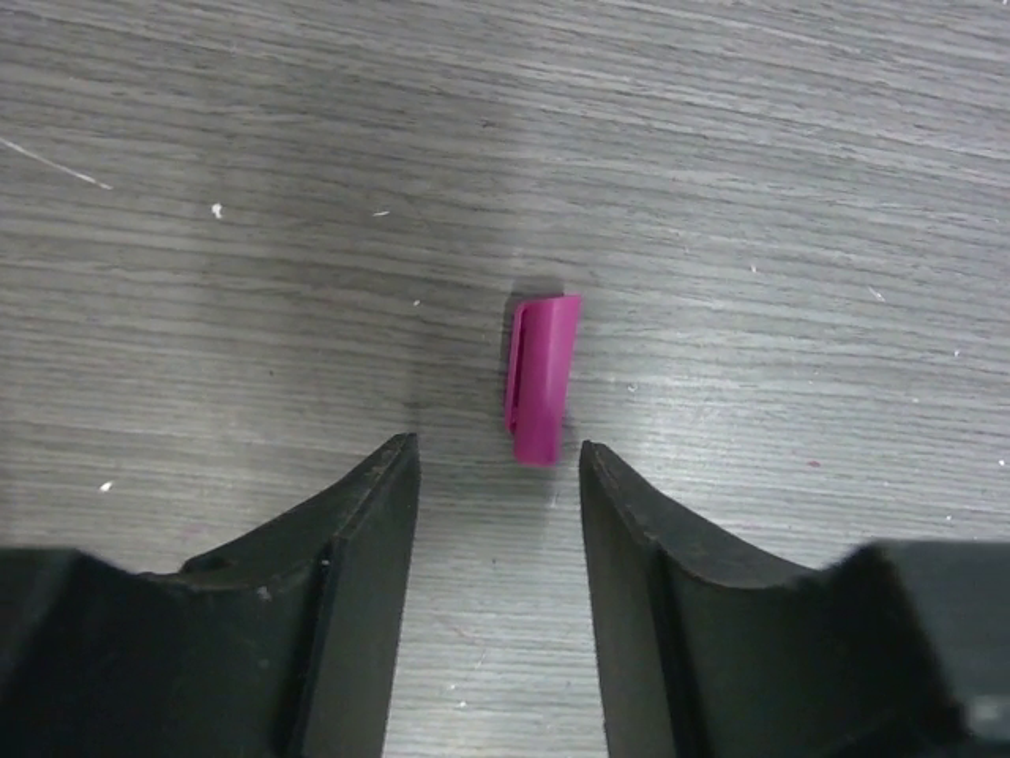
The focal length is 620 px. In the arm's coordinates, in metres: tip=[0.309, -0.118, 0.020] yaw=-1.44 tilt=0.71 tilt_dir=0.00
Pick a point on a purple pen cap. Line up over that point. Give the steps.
Purple pen cap: at (545, 322)
Where the gripper would land: (492, 442)
Gap right in the picture ≈ 0.011 m
Gap up in the picture ≈ 0.032 m
Picture right, in the arm's axes = (cos(yaw), sin(yaw)) = (cos(-1.44), sin(-1.44)) = (0.130, -0.991)
Picture up, in the arm's axes = (-sin(yaw), cos(yaw)) = (0.991, 0.130)
Move = gap right · picture right + gap up · picture up = 0.011 · (0.130, -0.991) + 0.032 · (0.991, 0.130) = (0.033, -0.007) m
Target = tip + move = (0.309, -0.118) + (0.033, -0.007) = (0.342, -0.125) m
Distance to move = √(0.033² + (-0.007)²) = 0.034 m
Lined up before the move (within 0.02 m)? 0.034 ≥ 0.02, so no
